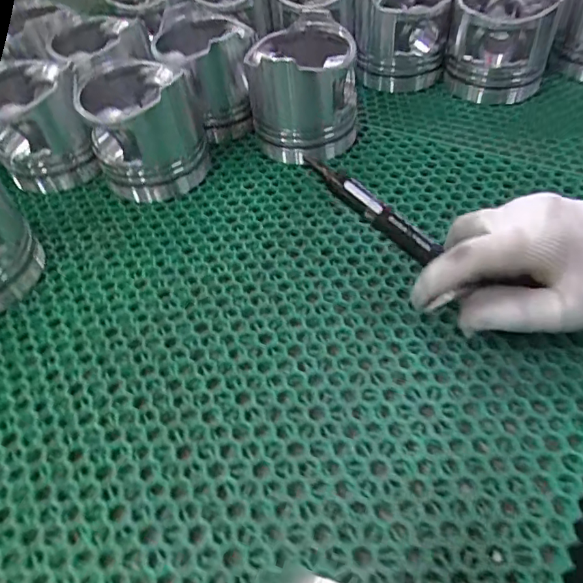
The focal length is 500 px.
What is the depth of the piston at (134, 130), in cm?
41.3
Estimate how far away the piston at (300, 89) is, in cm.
43.0
